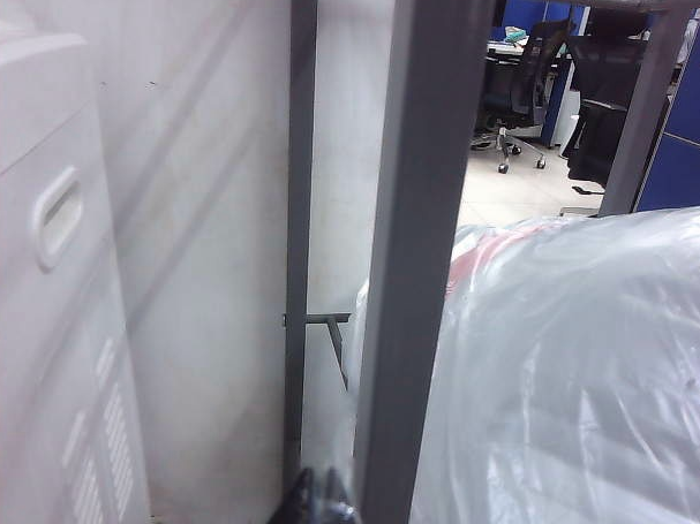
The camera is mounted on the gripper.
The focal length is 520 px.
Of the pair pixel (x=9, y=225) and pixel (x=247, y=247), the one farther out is pixel (x=247, y=247).
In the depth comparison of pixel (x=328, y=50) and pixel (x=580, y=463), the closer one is pixel (x=580, y=463).
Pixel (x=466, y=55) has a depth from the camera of 5 inches.
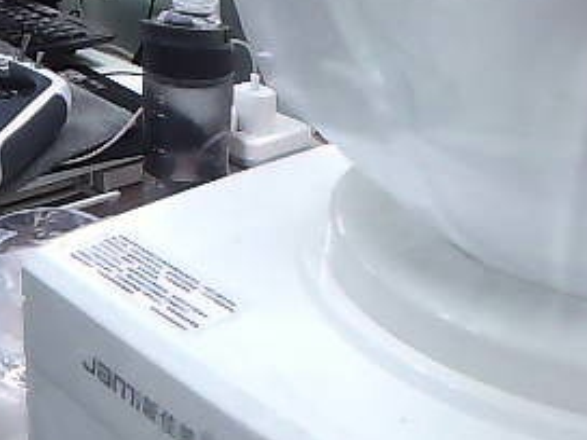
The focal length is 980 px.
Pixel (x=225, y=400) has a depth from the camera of 11 inches.
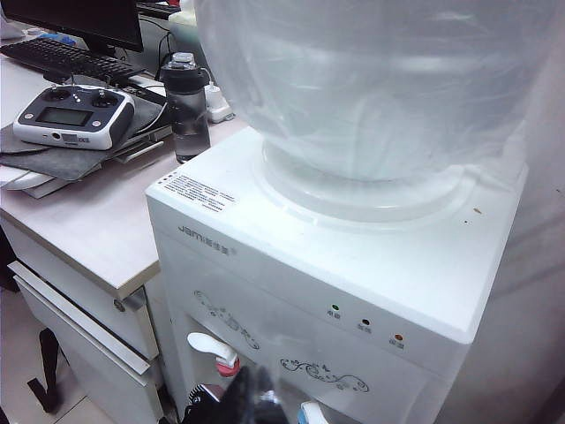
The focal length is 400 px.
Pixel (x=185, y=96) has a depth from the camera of 28 inches.
